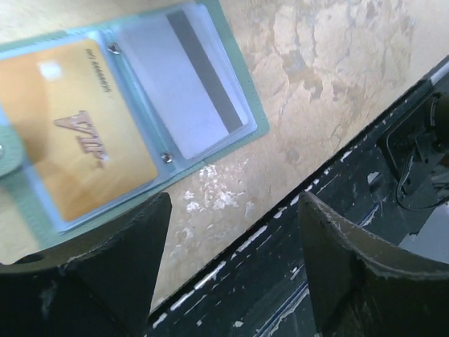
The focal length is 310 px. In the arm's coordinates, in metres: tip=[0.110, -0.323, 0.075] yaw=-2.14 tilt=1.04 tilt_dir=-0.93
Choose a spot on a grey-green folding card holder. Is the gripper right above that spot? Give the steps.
Grey-green folding card holder: at (174, 59)
Going straight down, the gripper lands at: (184, 194)
Gap right in the image ≈ -0.011 m
Gap up in the image ≈ 0.086 m
Image right, in the arm's axes = (cos(yaw), sin(yaw)) = (cos(-2.14), sin(-2.14)) = (-0.539, -0.842)
Image up, in the arm's axes = (-sin(yaw), cos(yaw)) = (0.842, -0.539)
Move = gap right × image right + gap up × image up = -0.011 × (-0.539, -0.842) + 0.086 × (0.842, -0.539) = (0.078, -0.037) m
Goal = tip + move = (0.110, -0.323) + (0.078, -0.037) = (0.188, -0.360) m
Distance to move = √(0.078² + (-0.037)²) = 0.086 m
Lined up (within 0.02 m)? 0.086 ≥ 0.02, so no
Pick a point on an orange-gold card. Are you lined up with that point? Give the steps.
Orange-gold card: at (58, 93)
Going straight down, the gripper lands at: (184, 194)
Gap right in the image ≈ -0.074 m
Gap up in the image ≈ 0.055 m
Image right, in the arm's axes = (cos(yaw), sin(yaw)) = (cos(-2.14), sin(-2.14)) = (-0.539, -0.842)
Image up, in the arm's axes = (-sin(yaw), cos(yaw)) = (0.842, -0.539)
Move = gap right × image right + gap up × image up = -0.074 × (-0.539, -0.842) + 0.055 × (0.842, -0.539) = (0.086, 0.033) m
Goal = tip + move = (0.110, -0.323) + (0.086, 0.033) = (0.196, -0.290) m
Distance to move = √(0.086² + 0.033²) = 0.092 m
Lined up (within 0.02 m)? 0.092 ≥ 0.02, so no
